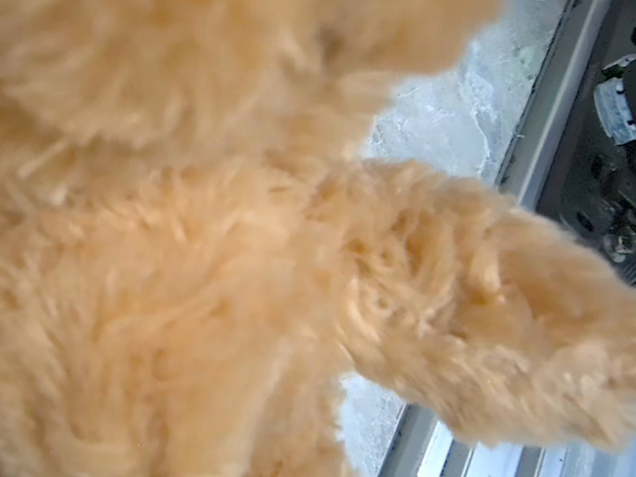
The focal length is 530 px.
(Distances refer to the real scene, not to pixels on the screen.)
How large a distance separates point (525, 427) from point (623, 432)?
0.54 inches

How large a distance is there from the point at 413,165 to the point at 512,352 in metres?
0.04

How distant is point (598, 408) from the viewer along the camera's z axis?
10.7cm

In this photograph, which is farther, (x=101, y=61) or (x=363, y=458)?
(x=363, y=458)

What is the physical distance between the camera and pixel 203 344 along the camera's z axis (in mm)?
68

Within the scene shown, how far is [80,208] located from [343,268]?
0.178ft

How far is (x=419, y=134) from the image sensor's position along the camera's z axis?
288mm

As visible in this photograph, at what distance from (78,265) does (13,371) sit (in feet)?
0.05

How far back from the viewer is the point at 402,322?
0.11 m

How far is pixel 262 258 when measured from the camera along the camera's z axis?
77 millimetres

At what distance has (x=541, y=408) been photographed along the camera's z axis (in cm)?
10.7

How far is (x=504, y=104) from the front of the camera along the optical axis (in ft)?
1.08

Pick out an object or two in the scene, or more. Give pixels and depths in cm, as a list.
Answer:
- bear (108,263): 6.3 cm

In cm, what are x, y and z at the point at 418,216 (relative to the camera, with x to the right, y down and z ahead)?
(1.7, -0.4, 11.1)

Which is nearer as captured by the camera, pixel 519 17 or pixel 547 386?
pixel 547 386

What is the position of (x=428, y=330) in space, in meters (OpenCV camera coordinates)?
(0.018, 0.015, 0.108)

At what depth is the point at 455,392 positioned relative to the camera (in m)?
0.11

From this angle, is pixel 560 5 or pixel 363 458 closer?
pixel 363 458
